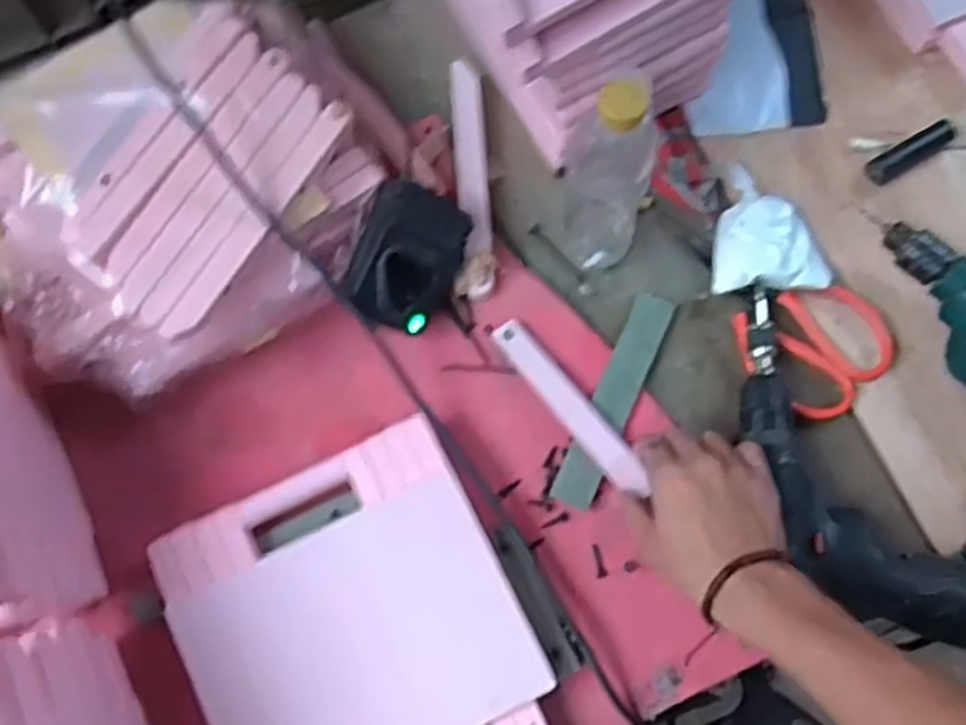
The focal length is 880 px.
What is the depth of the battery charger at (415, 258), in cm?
64.6
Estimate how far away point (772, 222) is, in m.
0.652
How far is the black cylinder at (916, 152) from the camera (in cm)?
69.3
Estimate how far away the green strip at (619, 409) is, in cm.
64.4
